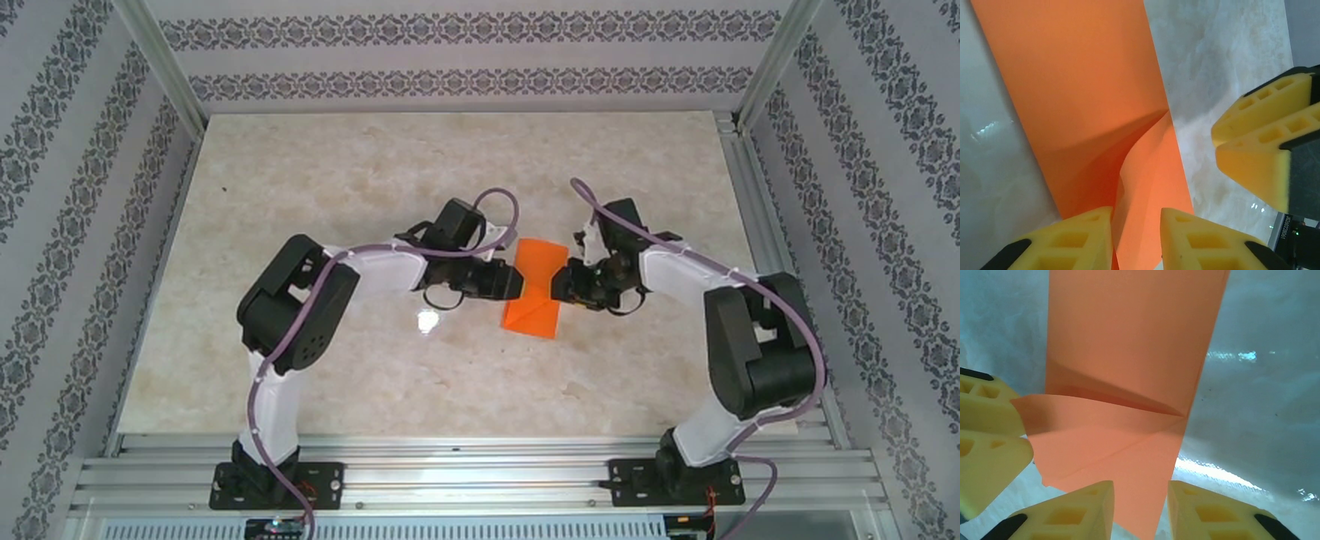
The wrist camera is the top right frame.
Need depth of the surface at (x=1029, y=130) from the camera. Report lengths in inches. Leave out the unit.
3.6
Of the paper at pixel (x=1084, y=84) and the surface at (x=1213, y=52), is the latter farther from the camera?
Yes.
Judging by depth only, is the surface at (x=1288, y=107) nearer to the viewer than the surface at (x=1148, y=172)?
Yes.
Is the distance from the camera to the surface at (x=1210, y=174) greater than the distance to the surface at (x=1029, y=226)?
Yes.
